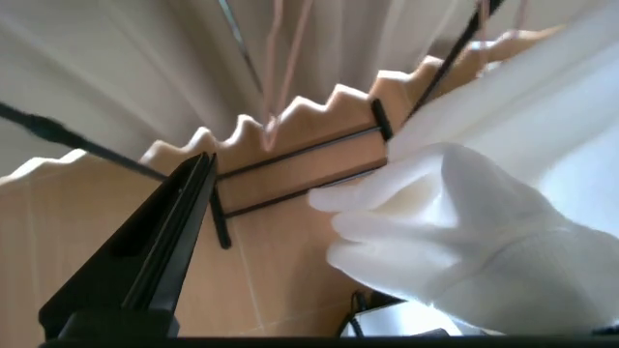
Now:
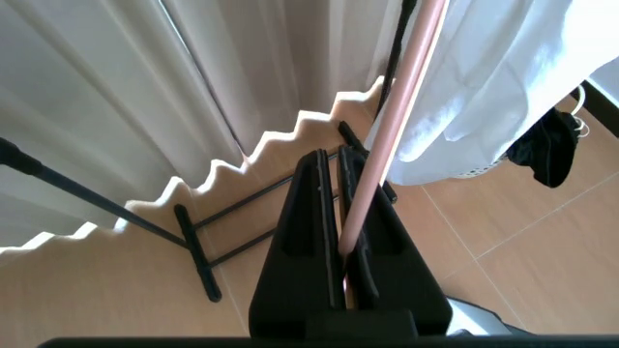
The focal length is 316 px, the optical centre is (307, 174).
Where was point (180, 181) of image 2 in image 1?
[207, 131]
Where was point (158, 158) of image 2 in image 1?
[190, 110]
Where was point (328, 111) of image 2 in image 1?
[366, 89]
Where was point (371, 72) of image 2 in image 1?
[421, 54]
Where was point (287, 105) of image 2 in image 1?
[324, 77]
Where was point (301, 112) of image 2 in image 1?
[338, 86]
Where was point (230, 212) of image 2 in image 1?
[251, 170]
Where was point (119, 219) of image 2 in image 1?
[147, 155]
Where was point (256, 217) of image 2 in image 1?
[275, 180]
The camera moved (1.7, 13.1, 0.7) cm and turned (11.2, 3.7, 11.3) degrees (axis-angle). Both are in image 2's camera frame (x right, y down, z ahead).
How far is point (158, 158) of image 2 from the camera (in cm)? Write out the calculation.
Match in image 1: (190, 110)
Lens distortion: small
Without the rotation = (190, 110) rotated by (-11.2, -3.7, -11.3) degrees = (164, 198)
Shift in y = 198 − 158 = 40 px
Pixels from centre = 198 − 174 = 24 px
Depth = (focal length × move down − pixels from centre × move ahead) ÷ shift = (316 × 13.1 − 24 × 0.7) ÷ 40 = (4139.6 − 16.8) ÷ 40 = 4122.8 ÷ 40 = 103.1 cm
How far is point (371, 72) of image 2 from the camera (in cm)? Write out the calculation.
Match in image 1: (421, 54)
Lens distortion: small
Without the rotation = (421, 54) rotated by (-11.2, -3.7, -11.3) degrees = (375, 106)
Shift in y = 106 − 72 = 34 px
Pixels from centre = 106 − 174 = -68 px
Depth = (focal length × move down − pixels from centre × move ahead) ÷ shift = (316 × 13.1 − (-68) × 0.7) ÷ 34 = (4139.6 − (-47.6)) ÷ 34 = 4187.2 ÷ 34 = 123.2 cm
